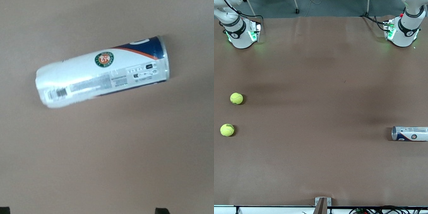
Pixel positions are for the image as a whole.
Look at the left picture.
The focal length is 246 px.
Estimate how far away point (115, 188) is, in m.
0.520
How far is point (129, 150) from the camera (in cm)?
49.2
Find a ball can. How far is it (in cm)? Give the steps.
Pixel: (102, 79)
Opposite edges: (37, 89), (168, 56)
Size in the image = sqrt((168 - 37)^2 + (89 - 56)^2) = 135 px
Actual size ≈ 21.0 cm
Distance from the camera = focal length * actual size / size in the image = 246 * 21.0 / 135 = 38.3 cm
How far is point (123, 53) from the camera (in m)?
0.375
